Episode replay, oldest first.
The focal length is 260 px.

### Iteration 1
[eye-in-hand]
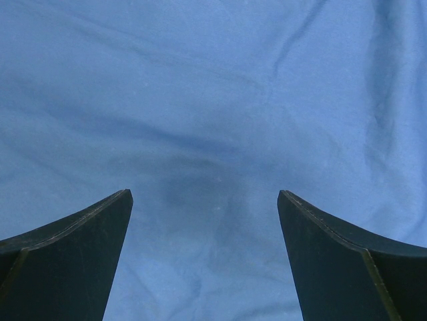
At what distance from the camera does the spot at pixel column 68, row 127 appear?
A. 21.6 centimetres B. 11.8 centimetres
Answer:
A

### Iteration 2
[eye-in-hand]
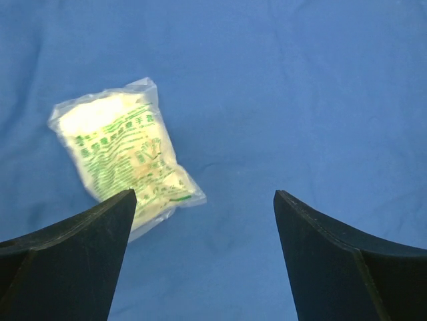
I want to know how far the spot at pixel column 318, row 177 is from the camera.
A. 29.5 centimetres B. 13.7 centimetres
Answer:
A
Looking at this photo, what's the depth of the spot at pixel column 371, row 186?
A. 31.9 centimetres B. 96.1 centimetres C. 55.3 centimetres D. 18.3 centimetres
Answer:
A
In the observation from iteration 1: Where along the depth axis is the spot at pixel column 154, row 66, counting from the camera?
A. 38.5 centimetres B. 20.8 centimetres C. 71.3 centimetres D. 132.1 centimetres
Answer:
B
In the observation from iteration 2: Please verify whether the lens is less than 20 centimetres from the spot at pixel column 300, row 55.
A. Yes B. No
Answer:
B
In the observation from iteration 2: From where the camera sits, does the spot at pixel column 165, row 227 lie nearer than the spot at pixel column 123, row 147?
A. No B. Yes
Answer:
A
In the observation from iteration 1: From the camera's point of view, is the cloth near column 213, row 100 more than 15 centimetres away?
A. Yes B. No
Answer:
A
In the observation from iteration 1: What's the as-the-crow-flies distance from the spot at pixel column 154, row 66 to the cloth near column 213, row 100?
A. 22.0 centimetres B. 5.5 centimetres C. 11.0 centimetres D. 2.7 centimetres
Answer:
B
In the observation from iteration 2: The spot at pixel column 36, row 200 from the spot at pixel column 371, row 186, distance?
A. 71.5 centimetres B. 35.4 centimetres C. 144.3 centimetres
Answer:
B
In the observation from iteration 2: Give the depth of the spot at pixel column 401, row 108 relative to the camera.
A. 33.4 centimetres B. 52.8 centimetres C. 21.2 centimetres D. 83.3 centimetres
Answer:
A
